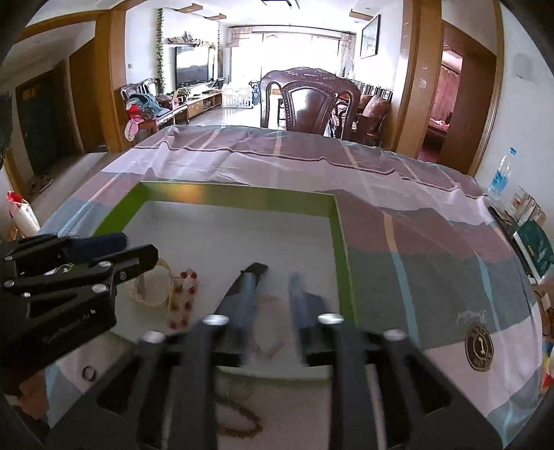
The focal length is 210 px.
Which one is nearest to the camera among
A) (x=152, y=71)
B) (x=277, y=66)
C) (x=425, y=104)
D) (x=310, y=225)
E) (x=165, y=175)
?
(x=310, y=225)

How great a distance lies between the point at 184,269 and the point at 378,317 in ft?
0.794

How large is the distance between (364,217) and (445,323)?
21.7 cm

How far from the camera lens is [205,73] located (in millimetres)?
3845

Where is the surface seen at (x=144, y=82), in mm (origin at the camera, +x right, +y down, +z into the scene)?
(-2062, -2268, 2357)

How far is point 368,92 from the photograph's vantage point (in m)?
2.648

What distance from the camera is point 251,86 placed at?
4.046 m

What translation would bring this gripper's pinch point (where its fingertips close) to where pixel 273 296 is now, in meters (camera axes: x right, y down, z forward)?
(-0.001, 0.043, 0.099)

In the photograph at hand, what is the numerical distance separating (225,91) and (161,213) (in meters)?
4.935

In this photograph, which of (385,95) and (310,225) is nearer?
(310,225)

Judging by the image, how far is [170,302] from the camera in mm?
198

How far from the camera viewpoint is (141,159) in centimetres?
49.1

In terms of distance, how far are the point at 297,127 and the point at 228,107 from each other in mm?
4193

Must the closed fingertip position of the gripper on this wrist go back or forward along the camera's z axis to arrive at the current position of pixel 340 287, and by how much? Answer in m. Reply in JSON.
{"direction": "forward", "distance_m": 0.059}

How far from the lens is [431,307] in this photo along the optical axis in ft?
0.699

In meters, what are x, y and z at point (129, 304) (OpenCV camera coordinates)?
(-0.172, 0.094, 0.198)

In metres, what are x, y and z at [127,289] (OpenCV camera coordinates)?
(-0.156, 0.068, 0.180)

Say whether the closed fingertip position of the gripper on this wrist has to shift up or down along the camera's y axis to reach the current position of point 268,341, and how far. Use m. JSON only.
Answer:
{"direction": "down", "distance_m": 0.079}

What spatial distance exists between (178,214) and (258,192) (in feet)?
0.422

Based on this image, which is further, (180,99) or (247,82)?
(247,82)

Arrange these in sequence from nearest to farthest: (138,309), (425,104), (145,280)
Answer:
(138,309) → (145,280) → (425,104)

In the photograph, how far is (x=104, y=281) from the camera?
77 mm

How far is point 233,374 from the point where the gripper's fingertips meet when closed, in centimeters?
11.5

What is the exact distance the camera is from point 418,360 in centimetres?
4.9

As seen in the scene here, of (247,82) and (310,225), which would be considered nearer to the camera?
(310,225)

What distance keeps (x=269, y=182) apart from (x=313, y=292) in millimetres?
243

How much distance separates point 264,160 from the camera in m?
0.480
